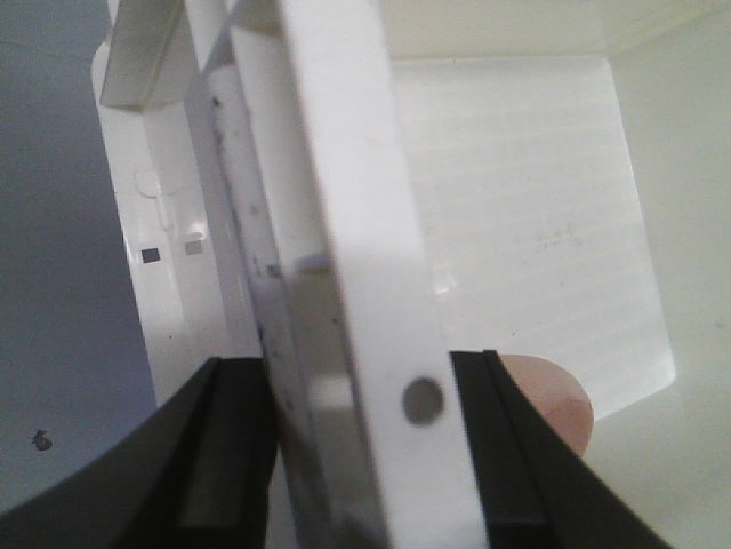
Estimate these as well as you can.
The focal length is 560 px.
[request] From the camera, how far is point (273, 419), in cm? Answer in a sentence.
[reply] Seen from the camera, point (273, 419) lies at a depth of 9.9cm.
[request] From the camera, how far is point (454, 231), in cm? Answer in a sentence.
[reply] Seen from the camera, point (454, 231) lies at a depth of 34.9cm.
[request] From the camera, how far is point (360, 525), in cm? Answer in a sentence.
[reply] Seen from the camera, point (360, 525) lies at a depth of 7.5cm.
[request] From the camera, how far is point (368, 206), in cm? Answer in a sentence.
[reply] Seen from the camera, point (368, 206) lies at a depth of 7.0cm.
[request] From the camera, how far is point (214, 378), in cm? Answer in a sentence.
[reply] Seen from the camera, point (214, 378) lies at a depth of 10.3cm.
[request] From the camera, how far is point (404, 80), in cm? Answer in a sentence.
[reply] Seen from the camera, point (404, 80) lies at a depth of 34.9cm.
